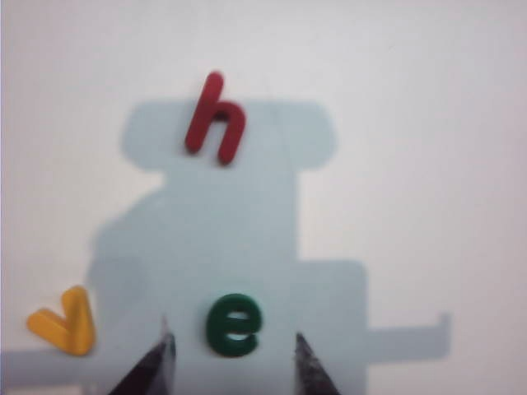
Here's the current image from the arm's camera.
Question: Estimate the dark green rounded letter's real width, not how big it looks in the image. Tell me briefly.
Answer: The true width of the dark green rounded letter is 2.1cm.

